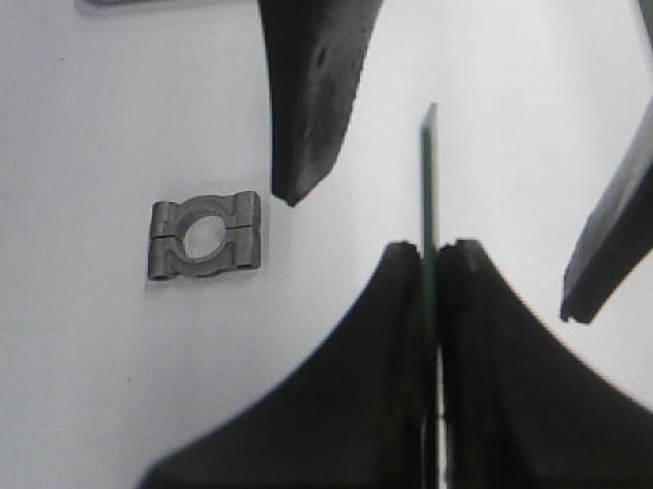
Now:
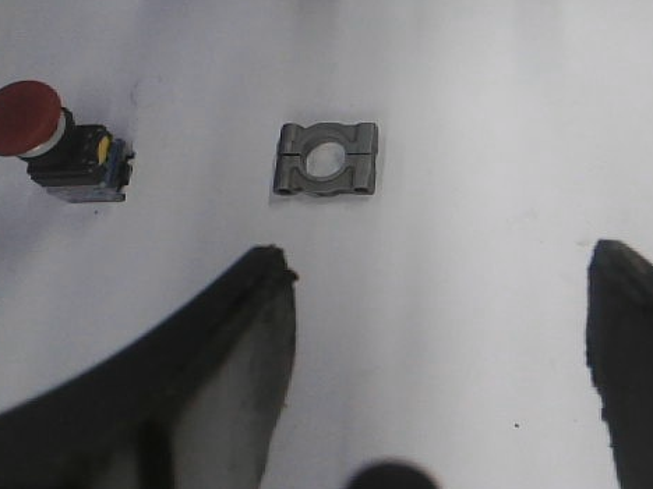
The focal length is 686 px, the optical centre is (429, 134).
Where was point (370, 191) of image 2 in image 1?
[254, 266]
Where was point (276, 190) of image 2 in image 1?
[151, 277]
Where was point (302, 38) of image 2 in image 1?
[170, 104]
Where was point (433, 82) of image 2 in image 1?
hidden
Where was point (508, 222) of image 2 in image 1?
hidden
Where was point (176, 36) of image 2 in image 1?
[30, 115]
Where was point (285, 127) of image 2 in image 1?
[156, 206]
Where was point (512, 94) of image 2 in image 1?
[398, 144]
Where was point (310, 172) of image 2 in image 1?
[188, 252]
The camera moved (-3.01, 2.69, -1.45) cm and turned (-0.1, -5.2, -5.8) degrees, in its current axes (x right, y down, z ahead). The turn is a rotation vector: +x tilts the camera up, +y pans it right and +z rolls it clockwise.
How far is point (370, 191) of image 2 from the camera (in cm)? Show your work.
Same point in image 1: (254, 266)
Lens distortion: small
Without the rotation = (254, 266) rotated by (0.1, 5.2, 5.8) degrees = (307, 247)
Parallax in x = 307 − 370 = -63 px
Pixels from centre = 307 − 429 = -122 px
Depth = (focal length × move right − pixels from centre × move ahead) / parallax = (686 × (-3.01) − (-122) × (-1.45)) / (-63) = (-2064.86 − 176.9) / (-63) = -2241.76 / (-63) = 35.6 cm
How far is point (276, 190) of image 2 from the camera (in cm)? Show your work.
Same point in image 1: (151, 277)
Lens distortion: small
Without the rotation = (151, 277) rotated by (0.1, 5.2, 5.8) degrees = (209, 246)
Parallax in x = 209 − 276 = -67 px
Pixels from centre = 209 − 429 = -220 px
Depth = (focal length × move right − pixels from centre × move ahead) / parallax = (686 × (-3.01) − (-220) × (-1.45)) / (-67) = (-2064.86 − 319) / (-67) = -2383.86 / (-67) = 35.6 cm
